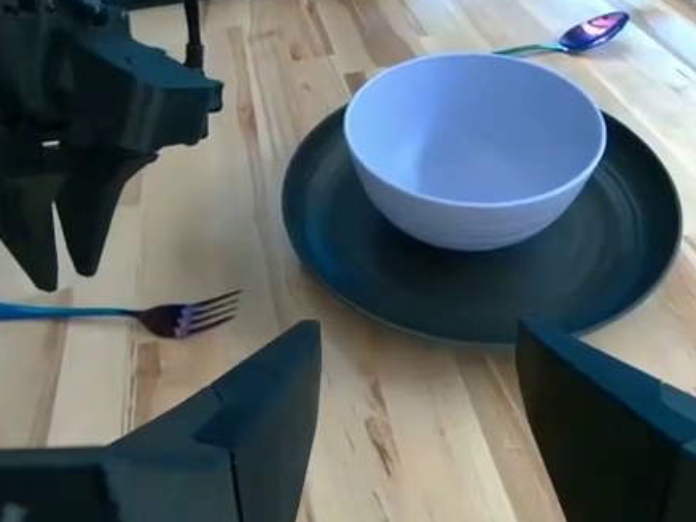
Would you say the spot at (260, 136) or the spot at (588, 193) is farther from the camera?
The spot at (260, 136).

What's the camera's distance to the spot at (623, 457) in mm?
About 66 mm.

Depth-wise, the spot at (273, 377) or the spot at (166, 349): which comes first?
The spot at (273, 377).

